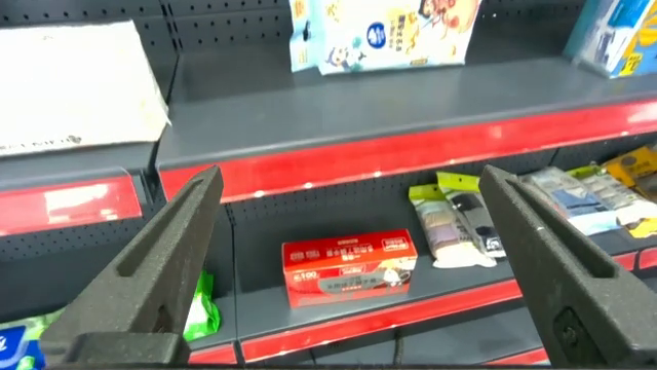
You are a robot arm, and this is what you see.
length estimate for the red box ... 23.6cm.
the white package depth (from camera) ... 30.9cm.
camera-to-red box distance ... 59.6cm.
